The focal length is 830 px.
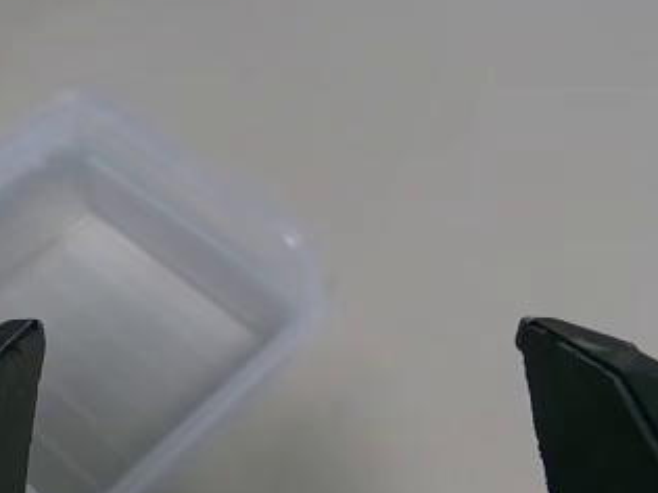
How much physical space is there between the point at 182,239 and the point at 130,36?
133 millimetres

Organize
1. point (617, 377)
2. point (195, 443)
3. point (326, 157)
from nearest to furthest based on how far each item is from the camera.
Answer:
point (617, 377) → point (195, 443) → point (326, 157)

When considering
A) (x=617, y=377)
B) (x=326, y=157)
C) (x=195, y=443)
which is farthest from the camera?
(x=326, y=157)

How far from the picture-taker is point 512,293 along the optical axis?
0.921 ft

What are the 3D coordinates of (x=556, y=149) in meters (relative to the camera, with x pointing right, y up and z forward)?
(0.085, 0.036, 0.330)

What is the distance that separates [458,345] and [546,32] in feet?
0.588

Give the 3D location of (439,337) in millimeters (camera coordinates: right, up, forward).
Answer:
(34, -29, 267)

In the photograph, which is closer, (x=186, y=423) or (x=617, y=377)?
(x=617, y=377)

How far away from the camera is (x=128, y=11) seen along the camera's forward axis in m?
0.381

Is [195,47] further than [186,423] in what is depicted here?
Yes

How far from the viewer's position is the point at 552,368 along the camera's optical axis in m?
0.119

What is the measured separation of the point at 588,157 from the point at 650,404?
0.242 meters

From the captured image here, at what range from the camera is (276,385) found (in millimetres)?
249

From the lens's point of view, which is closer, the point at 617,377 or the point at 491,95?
the point at 617,377

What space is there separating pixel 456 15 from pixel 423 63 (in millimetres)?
41

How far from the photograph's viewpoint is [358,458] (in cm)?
23.6

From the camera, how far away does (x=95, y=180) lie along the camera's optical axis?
0.924ft

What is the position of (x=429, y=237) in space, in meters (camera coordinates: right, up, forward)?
(0.034, 0.003, 0.295)

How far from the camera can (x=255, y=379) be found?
0.807 ft

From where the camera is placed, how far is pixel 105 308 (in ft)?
0.870

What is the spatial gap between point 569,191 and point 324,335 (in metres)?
0.112

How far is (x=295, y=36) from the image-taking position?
372 millimetres

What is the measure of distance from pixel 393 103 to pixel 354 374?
0.133 metres
